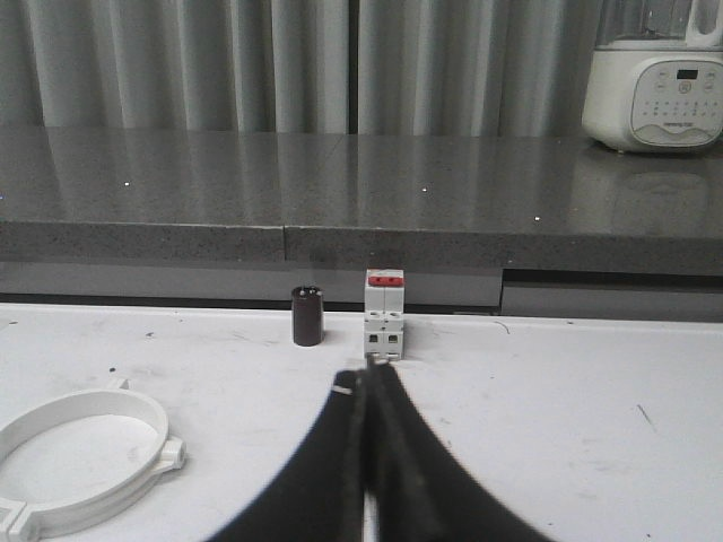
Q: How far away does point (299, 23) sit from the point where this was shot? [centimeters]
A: 111.3 cm
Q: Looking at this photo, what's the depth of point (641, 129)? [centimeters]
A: 85.4 cm
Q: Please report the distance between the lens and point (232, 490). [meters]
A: 0.362 m
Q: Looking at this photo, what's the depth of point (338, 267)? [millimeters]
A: 583 mm
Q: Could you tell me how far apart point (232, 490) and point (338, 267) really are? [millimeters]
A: 268 mm
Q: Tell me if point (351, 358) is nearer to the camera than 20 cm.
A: no
